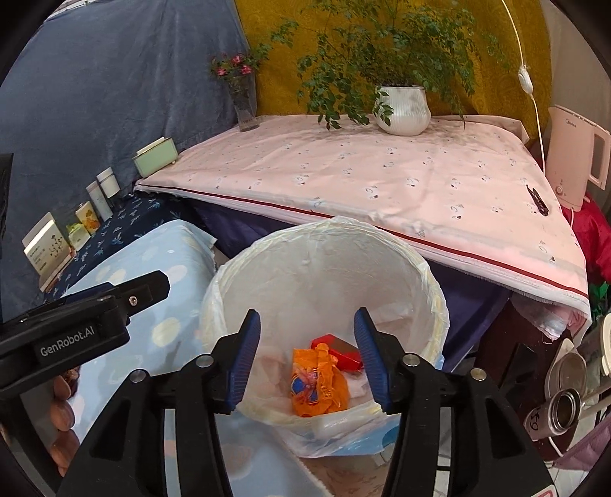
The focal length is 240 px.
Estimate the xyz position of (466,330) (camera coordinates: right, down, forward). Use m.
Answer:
(0.382, 0.175, 0.453)

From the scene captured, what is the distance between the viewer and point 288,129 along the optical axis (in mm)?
774

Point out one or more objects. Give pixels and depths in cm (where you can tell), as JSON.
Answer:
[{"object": "pink kettle", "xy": [577, 153]}, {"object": "orange wrapper", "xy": [319, 384], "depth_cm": 32.7}, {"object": "pink-covered bed", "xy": [382, 180], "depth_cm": 34.9}, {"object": "green box", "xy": [157, 159], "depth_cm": 76.6}, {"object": "red box", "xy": [342, 352], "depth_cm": 36.9}, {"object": "potted plant", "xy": [401, 103], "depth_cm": 46.1}]

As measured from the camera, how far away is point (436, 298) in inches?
7.83

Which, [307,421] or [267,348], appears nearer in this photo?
[307,421]

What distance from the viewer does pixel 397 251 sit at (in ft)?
0.860

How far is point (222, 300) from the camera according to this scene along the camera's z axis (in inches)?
10.03

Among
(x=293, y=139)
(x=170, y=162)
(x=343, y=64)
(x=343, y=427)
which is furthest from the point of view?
(x=170, y=162)

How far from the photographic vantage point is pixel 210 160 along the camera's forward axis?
2.226ft

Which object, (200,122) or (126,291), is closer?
(126,291)

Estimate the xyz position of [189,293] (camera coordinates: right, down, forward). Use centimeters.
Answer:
(-15.9, 4.9, 29.2)

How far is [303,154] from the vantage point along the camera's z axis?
0.512 metres

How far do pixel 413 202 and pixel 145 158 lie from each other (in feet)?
3.150

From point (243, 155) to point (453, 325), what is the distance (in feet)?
2.360

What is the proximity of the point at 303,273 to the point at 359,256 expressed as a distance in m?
0.090

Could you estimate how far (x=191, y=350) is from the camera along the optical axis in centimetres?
22.1

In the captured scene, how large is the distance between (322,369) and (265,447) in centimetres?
21.1

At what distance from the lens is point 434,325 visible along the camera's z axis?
0.592 ft
